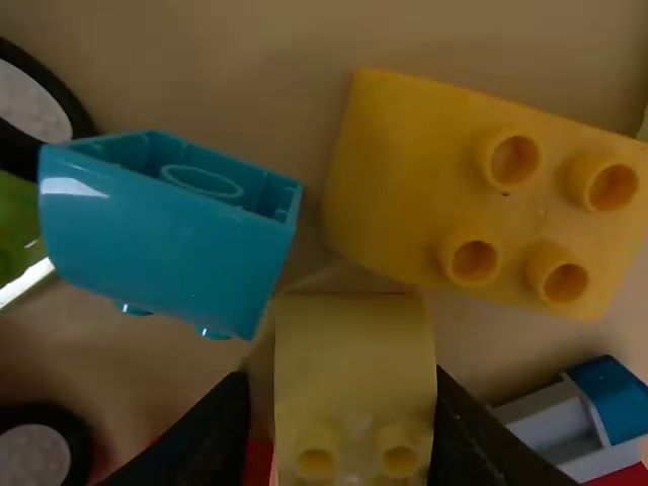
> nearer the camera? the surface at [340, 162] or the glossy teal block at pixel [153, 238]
the glossy teal block at pixel [153, 238]
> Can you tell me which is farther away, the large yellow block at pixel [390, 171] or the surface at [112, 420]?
The farther one is the surface at [112, 420].
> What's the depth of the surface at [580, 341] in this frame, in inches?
3.8 in, roughly.
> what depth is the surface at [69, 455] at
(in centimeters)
The surface at [69, 455] sits about 9.5 cm away.
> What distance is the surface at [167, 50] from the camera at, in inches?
Depth: 2.9 in.
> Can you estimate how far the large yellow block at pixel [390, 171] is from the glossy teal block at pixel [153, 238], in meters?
About 0.038 m.
